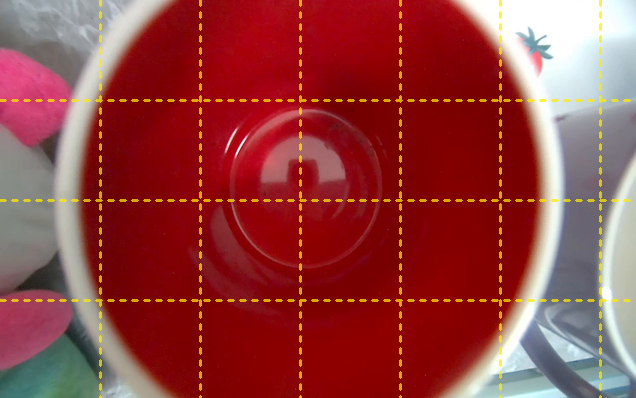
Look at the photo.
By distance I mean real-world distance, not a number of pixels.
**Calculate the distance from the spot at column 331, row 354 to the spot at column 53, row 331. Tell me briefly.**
About 118 millimetres, straight-line.

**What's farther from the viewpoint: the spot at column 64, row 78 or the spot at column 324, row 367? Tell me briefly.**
The spot at column 64, row 78, by depth.

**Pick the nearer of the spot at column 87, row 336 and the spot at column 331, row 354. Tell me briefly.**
Looks like the spot at column 331, row 354.

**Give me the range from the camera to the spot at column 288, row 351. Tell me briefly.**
Depth: 67 millimetres.

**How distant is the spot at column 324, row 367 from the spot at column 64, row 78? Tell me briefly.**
They're about 182 millimetres apart.

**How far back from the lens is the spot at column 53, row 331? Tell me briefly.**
The spot at column 53, row 331 sits about 93 millimetres away.

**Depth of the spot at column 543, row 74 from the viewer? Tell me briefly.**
About 146 millimetres from the camera.

